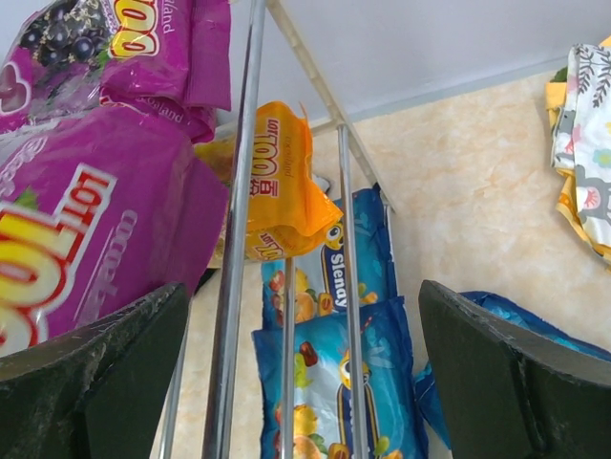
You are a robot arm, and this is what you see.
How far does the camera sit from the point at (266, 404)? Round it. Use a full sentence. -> The point at (266, 404) lies at roughly 0.47 m from the camera.
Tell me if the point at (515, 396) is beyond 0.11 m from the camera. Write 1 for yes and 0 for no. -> 0
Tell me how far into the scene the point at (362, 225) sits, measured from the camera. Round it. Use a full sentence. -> The camera's distance to the point at (362, 225) comes out to 0.51 m.
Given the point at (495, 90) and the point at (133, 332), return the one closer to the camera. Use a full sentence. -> Measured from the camera, the closer of the point at (495, 90) and the point at (133, 332) is the point at (133, 332).
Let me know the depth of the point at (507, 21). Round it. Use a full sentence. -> The range from the camera to the point at (507, 21) is 0.55 m.
